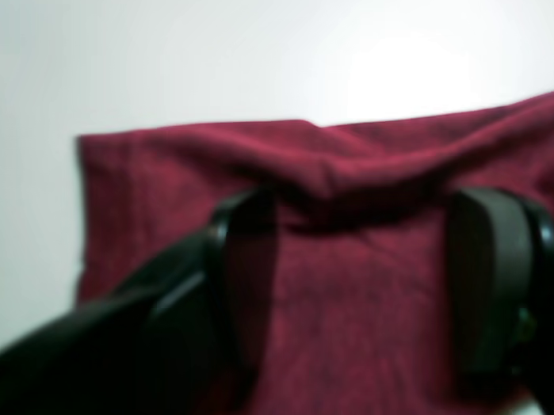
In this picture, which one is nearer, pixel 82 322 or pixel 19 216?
pixel 82 322

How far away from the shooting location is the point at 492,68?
0.425 feet

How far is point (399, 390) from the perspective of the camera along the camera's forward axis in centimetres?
10.3

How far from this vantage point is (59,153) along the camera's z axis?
0.458ft

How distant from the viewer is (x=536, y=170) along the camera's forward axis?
0.355 ft

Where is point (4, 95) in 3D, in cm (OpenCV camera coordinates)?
(-7.9, -3.3, 15.1)

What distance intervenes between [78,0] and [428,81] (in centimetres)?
11.5

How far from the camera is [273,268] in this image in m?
0.111

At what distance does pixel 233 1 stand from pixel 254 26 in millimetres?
12

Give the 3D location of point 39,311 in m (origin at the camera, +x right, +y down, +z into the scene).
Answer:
(-0.061, 0.028, 0.126)

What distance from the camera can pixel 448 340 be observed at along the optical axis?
98 millimetres

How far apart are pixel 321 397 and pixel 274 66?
0.096 meters

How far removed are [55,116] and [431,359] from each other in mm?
128

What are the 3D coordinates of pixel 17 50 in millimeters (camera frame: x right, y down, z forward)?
(-78, -48, 156)

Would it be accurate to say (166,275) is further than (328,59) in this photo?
No

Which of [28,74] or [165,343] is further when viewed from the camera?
[28,74]

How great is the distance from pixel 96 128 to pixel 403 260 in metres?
0.097

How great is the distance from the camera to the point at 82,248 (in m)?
0.128

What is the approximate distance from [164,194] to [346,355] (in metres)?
0.063

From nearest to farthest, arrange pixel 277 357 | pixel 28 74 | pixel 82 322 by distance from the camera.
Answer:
1. pixel 82 322
2. pixel 277 357
3. pixel 28 74

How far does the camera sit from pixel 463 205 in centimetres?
9.3

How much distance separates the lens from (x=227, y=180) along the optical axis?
12.1cm

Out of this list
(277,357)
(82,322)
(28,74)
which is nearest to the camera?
(82,322)
